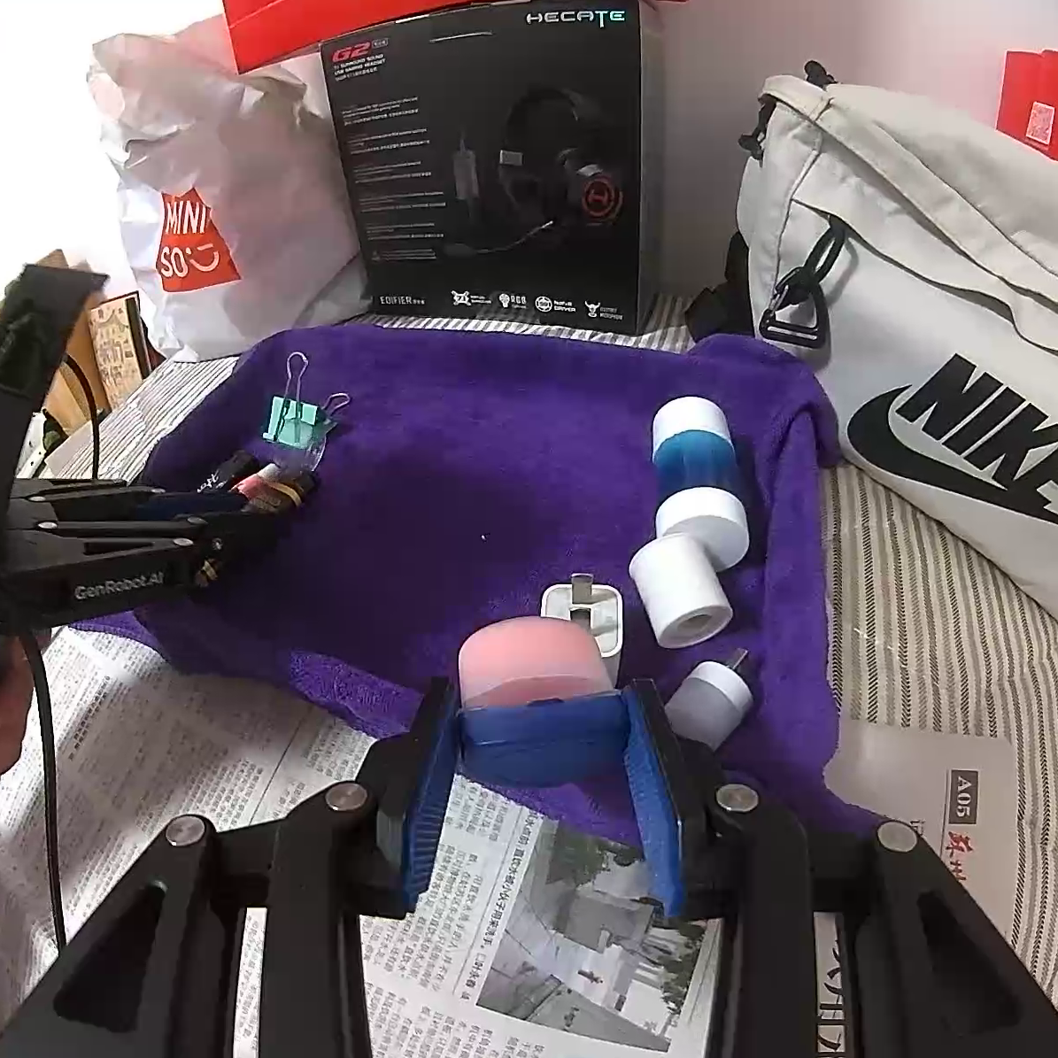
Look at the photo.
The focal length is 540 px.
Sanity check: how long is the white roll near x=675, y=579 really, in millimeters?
41 millimeters.

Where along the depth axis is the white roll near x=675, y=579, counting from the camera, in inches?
7 inches.

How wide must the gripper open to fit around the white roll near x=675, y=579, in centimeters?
3 centimeters.

